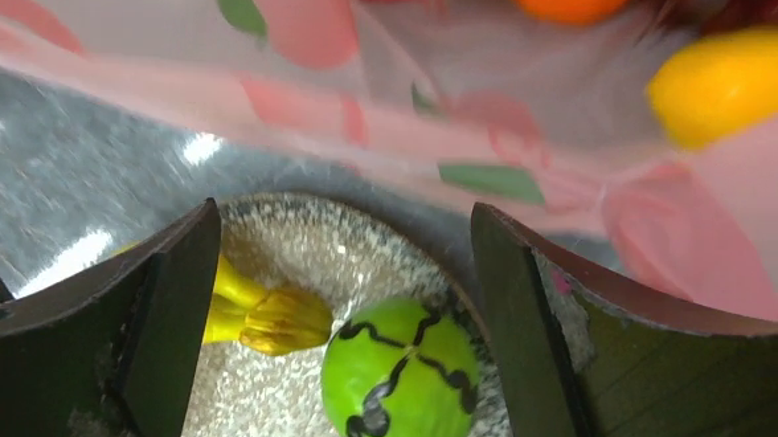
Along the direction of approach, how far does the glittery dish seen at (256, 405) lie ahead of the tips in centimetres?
roughly 0.9 cm
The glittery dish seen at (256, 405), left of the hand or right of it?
left
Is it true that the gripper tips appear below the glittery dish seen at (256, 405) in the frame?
no
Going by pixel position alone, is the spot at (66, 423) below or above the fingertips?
below
